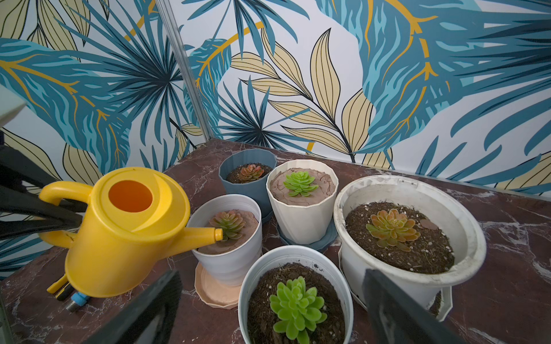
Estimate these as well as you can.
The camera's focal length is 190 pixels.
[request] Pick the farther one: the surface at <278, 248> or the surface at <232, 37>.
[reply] surface at <232, 37>
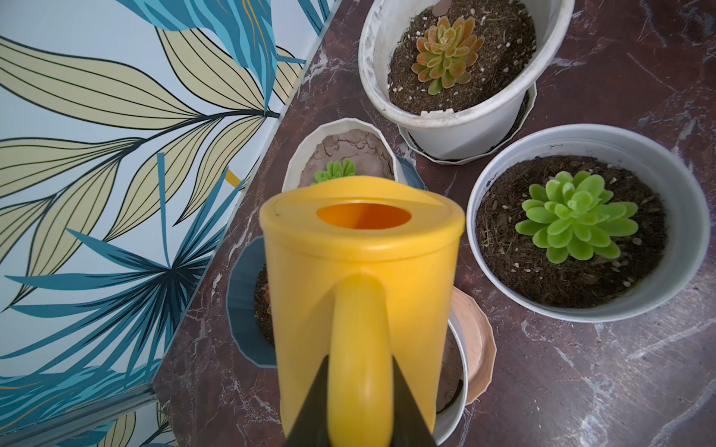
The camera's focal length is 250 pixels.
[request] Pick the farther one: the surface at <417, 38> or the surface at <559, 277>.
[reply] surface at <417, 38>
